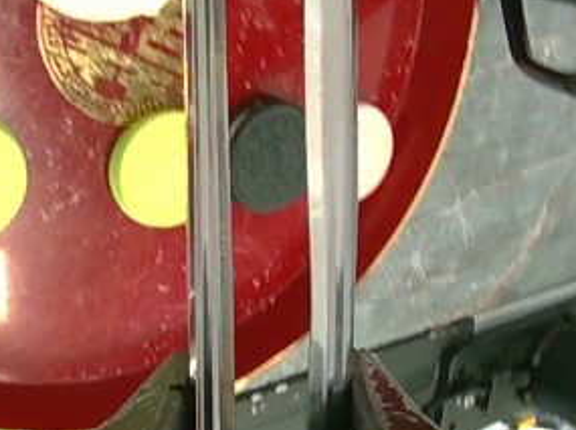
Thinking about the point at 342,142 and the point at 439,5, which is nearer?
the point at 342,142

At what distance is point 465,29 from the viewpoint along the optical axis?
350mm

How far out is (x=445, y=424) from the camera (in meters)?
0.473

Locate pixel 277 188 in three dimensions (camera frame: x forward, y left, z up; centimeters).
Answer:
(32.5, 0.4, 1.0)

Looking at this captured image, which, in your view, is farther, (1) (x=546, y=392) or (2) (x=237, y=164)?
(1) (x=546, y=392)

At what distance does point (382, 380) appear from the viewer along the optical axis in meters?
0.129

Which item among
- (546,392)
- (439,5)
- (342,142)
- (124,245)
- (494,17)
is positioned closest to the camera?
(342,142)

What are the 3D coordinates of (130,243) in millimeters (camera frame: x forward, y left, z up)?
(307, 61, -11)

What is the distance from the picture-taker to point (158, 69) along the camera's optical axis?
291 millimetres

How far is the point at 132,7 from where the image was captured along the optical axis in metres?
0.248

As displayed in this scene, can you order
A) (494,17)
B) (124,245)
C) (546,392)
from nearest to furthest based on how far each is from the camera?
(124,245)
(494,17)
(546,392)

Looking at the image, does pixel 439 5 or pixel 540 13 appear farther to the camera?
pixel 540 13

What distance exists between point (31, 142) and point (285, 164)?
102 mm

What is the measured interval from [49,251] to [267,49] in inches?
4.52

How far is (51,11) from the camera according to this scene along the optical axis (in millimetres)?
262

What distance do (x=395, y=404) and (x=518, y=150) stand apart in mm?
355

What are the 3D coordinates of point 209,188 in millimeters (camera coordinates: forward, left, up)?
(120, 12, 4)

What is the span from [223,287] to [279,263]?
0.236 metres

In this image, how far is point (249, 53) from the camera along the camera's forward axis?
0.312 m

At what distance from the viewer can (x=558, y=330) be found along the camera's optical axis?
0.501 meters

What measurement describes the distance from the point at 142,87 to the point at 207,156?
0.178 meters

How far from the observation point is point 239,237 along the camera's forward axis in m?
0.339

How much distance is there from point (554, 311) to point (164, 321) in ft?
0.946
